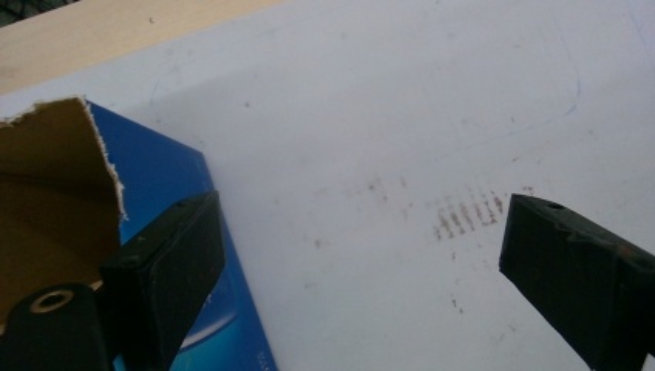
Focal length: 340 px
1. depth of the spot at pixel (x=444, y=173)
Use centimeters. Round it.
Roughly 33 cm from the viewpoint.
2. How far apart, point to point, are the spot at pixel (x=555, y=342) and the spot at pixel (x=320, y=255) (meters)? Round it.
Around 0.24 m.
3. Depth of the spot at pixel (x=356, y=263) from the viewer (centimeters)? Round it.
The camera is 33 cm from the spot at pixel (x=356, y=263).
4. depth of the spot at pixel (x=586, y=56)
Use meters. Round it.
It's 0.33 m away.
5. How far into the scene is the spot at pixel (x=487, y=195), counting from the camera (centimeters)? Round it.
It's 33 cm away.
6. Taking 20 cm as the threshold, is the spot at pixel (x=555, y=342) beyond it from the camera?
Yep
